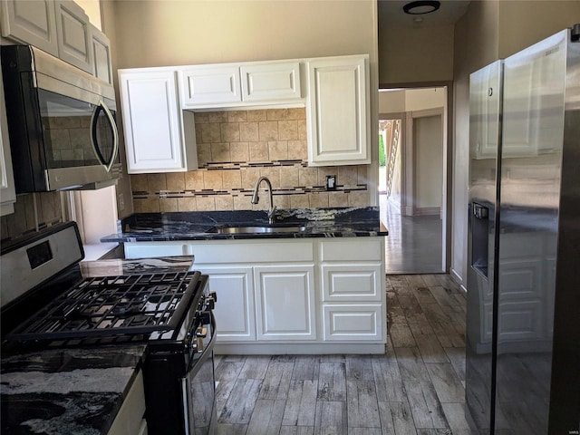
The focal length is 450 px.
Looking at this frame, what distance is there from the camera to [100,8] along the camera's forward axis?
3215 millimetres

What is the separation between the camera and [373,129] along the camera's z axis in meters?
3.29

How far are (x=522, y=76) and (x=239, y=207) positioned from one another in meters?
2.43

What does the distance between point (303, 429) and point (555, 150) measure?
1809 millimetres

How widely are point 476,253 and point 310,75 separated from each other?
1685mm

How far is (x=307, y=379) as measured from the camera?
2900 millimetres

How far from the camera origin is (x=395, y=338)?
3.44 m

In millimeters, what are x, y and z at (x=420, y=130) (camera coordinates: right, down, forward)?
(2521, -1683, 8742)

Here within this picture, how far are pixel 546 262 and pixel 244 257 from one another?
1981 mm

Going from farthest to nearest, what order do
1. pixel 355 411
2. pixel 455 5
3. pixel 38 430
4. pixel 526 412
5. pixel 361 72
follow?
pixel 455 5, pixel 361 72, pixel 355 411, pixel 526 412, pixel 38 430

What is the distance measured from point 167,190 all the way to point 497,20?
279cm

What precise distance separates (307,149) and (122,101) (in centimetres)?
139

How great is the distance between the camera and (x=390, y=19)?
4.25m

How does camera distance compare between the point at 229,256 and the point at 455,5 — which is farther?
the point at 455,5

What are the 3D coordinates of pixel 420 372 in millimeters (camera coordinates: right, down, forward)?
(838, 1002, 2928)

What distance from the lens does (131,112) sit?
3.26 m

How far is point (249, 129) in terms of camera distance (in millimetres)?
3578

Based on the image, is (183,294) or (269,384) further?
(269,384)

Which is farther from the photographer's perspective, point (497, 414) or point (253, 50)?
point (253, 50)

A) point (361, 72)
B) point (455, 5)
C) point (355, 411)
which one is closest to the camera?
point (355, 411)

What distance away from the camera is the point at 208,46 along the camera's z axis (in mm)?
3465

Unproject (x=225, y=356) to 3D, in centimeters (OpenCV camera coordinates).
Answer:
(-47, 100, 327)

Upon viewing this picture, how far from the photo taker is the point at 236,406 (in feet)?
8.57
